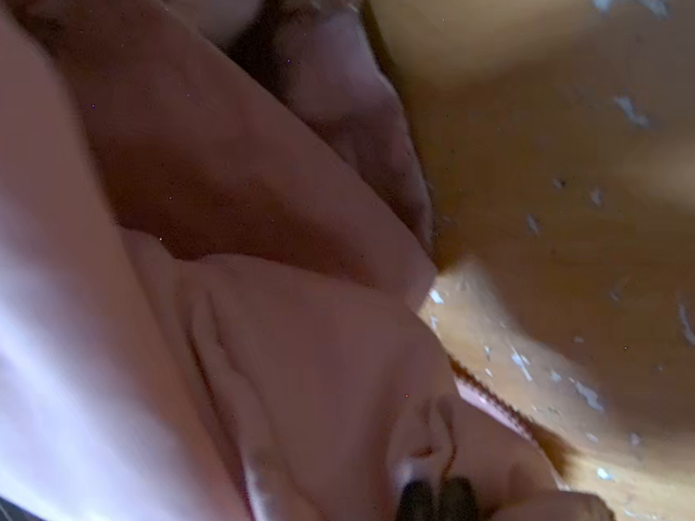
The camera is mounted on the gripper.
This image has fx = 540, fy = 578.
Tell me the distance between the camera and the spot at x=342, y=90.
(a) 17 cm (b) 8 cm
(a)
How far from the camera would you say the spot at x=674, y=322 is?
(a) 25 cm (b) 13 cm
(b)
Say which is nearer to the lens: the spot at x=557, y=370 or the spot at x=563, y=268.
(a) the spot at x=563, y=268 (b) the spot at x=557, y=370
(a)
The spot at x=486, y=66 and the spot at x=427, y=155: which of them is farther from the lens?
(a) the spot at x=427, y=155 (b) the spot at x=486, y=66
(a)
In this picture, how far from the camera is the spot at x=506, y=177?
(a) 9 cm (b) 25 cm (c) 41 cm (d) 15 cm
(d)
